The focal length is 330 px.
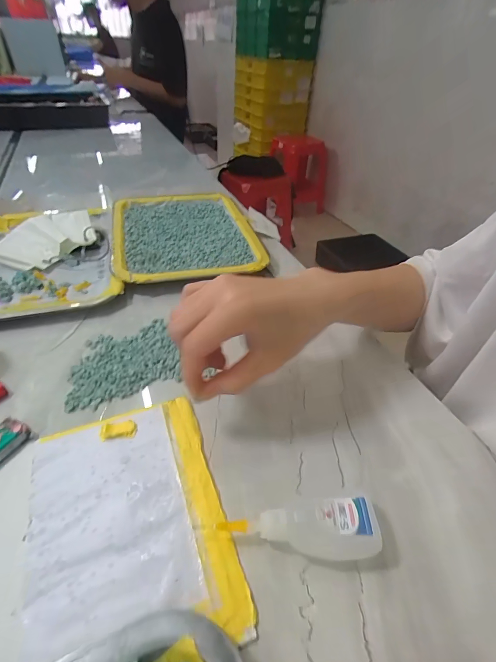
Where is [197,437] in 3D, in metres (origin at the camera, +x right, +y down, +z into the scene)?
(-0.037, 0.078, 0.246)

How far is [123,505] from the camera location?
0.677 feet

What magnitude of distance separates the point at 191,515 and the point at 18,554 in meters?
0.096

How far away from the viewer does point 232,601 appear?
173 millimetres

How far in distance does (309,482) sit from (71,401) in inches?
7.56

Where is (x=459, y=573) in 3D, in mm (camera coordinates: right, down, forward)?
(120, 138, 190)

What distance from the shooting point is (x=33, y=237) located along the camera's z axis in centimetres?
43.3

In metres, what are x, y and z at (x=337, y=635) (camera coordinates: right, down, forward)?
(0.045, 0.152, 0.167)

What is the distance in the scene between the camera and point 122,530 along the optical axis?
0.642 ft

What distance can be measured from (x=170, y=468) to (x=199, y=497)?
0.090ft

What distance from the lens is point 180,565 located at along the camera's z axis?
0.603 ft

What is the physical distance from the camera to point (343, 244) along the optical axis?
6.684 ft

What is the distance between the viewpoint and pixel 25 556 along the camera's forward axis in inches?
7.31

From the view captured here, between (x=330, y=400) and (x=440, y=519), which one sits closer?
(x=440, y=519)

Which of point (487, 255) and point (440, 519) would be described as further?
point (487, 255)

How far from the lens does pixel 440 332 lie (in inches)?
11.91

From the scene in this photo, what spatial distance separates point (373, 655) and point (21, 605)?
17.7 centimetres

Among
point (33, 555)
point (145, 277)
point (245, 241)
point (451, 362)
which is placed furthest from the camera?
point (245, 241)

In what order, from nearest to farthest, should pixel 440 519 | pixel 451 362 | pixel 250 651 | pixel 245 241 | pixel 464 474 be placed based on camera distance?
1. pixel 250 651
2. pixel 440 519
3. pixel 464 474
4. pixel 451 362
5. pixel 245 241

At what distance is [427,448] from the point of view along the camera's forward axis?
0.825ft

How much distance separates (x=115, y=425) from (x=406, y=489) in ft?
0.679

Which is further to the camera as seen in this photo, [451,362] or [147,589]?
[451,362]

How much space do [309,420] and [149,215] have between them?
417mm
